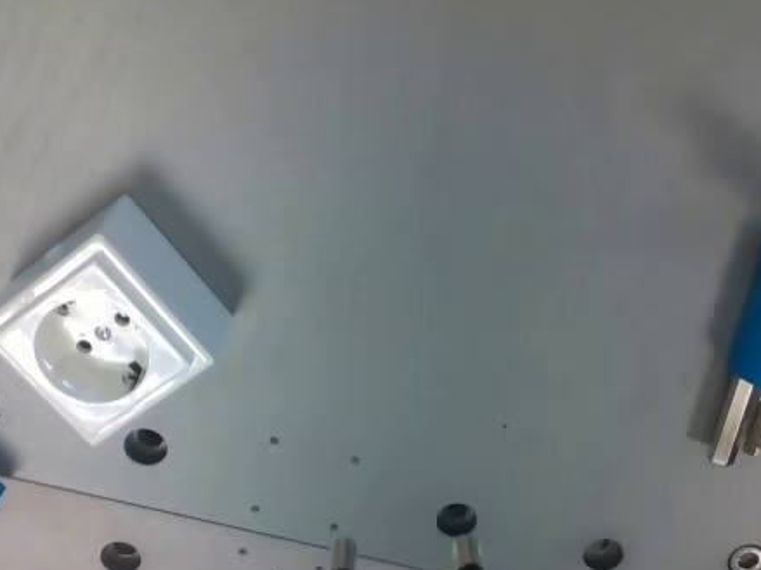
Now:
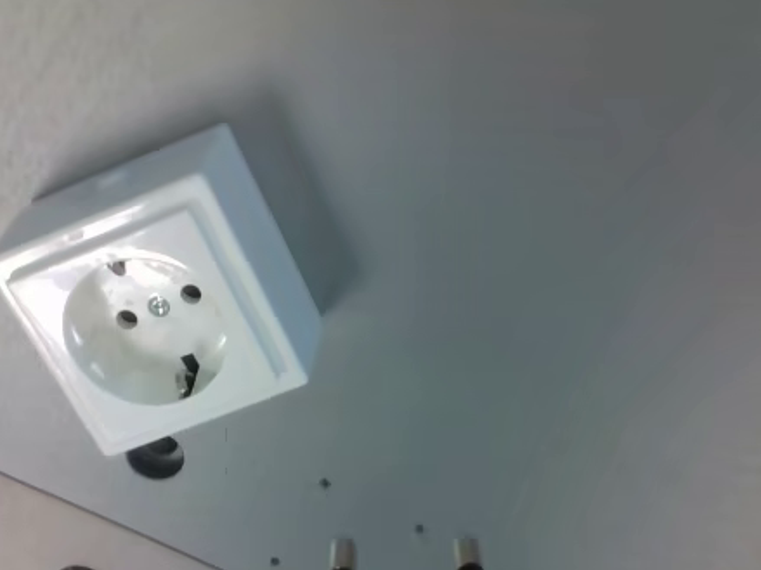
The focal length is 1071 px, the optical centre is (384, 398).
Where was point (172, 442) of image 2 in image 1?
[154, 434]
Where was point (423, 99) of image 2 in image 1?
[257, 143]
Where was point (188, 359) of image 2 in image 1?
[133, 365]
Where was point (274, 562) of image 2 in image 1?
[255, 508]
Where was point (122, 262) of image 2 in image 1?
[64, 306]
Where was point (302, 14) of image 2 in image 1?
[156, 106]
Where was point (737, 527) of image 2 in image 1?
[596, 405]
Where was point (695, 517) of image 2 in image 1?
[561, 404]
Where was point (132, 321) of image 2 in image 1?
[88, 347]
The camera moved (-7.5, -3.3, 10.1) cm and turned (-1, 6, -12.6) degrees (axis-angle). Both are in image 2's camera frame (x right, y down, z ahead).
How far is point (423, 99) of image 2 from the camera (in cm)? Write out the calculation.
Same point in image 1: (257, 143)
Lens distortion: small
With the camera's turn undone = (257, 143) rotated by (1, -6, 12.6) degrees = (204, 85)
Disparity in x = 204 - 423 = -219 px
Pixels from centre = 204 - 384 = -180 px
Depth = (focal length * move right - pixels from centre * move ahead) / disparity = (1071 * (-7.5) - (-180) * 10.1) / (-219) = (-8032.5 - (-1818)) / (-219) = -6214.5 / (-219) = 28.4 cm
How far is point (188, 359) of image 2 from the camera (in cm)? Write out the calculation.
Same point in image 1: (133, 365)
Lens distortion: small
With the camera's turn undone = (133, 365) rotated by (1, -6, 12.6) degrees = (28, 277)
Disparity in x = 28 - 188 = -160 px
Pixels from centre = 28 - 384 = -356 px
Depth = (focal length * move right - pixels from centre * move ahead) / disparity = (1071 * (-7.5) - (-356) * 10.1) / (-160) = (-8032.5 - (-3595.6)) / (-160) = -4436.9 / (-160) = 27.7 cm
